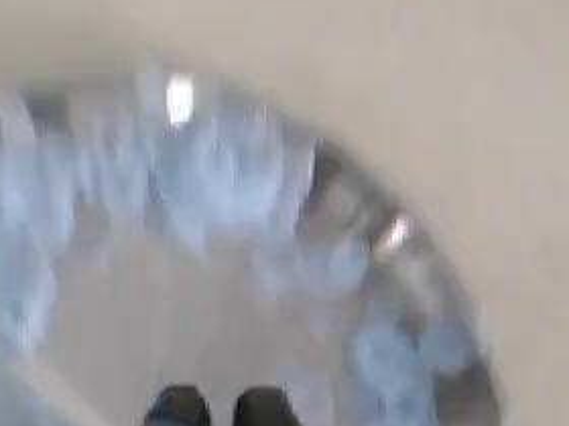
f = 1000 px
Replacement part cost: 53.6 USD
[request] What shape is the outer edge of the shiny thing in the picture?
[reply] Its outer edge is curved, like part of a circle.
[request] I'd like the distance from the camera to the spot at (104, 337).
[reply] 267mm
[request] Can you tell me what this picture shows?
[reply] It is a blurry view of a shiny, round-edged object with pale bluish patches on a beige surface, with two dark gripper tips at the bottom.
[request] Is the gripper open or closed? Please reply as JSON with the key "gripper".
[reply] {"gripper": "open"}
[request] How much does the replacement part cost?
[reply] 53.6 USD
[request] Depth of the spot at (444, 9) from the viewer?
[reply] 318mm
